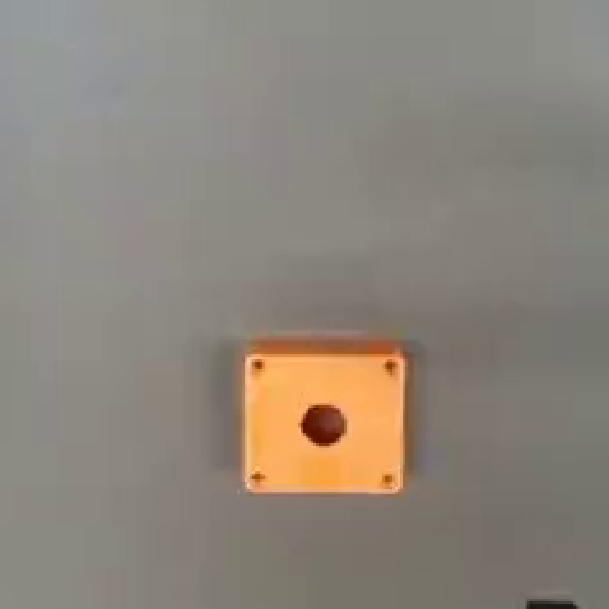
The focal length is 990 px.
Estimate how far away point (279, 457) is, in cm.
48.3
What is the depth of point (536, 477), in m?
0.520
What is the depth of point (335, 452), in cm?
48.1
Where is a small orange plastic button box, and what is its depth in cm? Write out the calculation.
Pixel: (324, 406)
Opposite edges: (243, 417), (403, 417)
Size in the image = 403 − 243 = 160 px
True size ≈ 7.7 cm
Depth = focal length × true size / size in the image = 990 × 7.7 / 160 = 47.6 cm
